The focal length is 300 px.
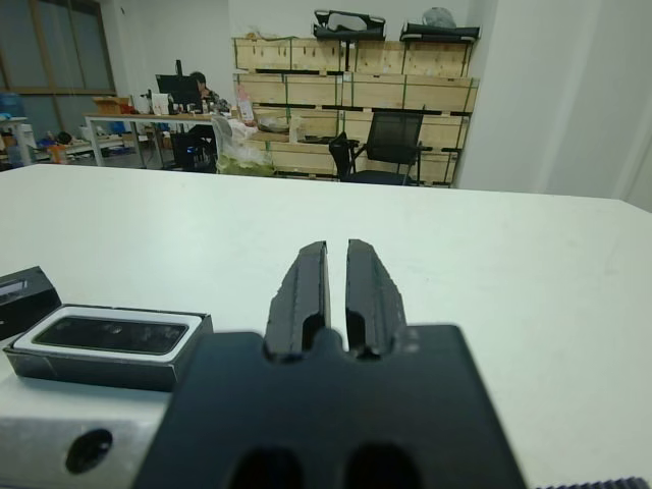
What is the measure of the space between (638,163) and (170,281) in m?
3.137

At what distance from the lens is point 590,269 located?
0.338 metres

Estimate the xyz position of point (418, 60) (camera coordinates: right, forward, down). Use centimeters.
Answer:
(69.8, 258.6, -172.7)

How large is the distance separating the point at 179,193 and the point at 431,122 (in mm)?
2472

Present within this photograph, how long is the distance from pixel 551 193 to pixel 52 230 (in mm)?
2938

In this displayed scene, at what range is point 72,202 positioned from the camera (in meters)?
0.481

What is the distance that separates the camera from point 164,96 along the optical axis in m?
3.353

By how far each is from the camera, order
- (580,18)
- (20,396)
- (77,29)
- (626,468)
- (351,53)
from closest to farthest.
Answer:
(626,468) < (20,396) < (580,18) < (351,53) < (77,29)

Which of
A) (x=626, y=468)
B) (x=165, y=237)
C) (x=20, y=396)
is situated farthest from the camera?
(x=165, y=237)

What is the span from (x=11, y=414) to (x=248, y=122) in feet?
10.300

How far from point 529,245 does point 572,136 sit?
2.529m

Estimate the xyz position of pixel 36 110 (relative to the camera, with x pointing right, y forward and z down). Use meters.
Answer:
(-3.723, 3.600, -1.874)

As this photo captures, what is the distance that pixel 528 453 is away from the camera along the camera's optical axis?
0.152 metres

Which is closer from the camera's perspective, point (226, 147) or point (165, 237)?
point (165, 237)

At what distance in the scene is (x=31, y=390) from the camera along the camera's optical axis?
0.553ft

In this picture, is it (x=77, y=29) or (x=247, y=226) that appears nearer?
(x=247, y=226)

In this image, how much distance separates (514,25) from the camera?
2071 mm

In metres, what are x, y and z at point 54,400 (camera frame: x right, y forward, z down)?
(-0.158, 0.165, 0.078)

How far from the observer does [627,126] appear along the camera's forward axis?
6.908 feet

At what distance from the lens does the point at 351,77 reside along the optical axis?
100.07 inches

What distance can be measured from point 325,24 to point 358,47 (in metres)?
0.321

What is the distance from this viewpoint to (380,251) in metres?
0.362
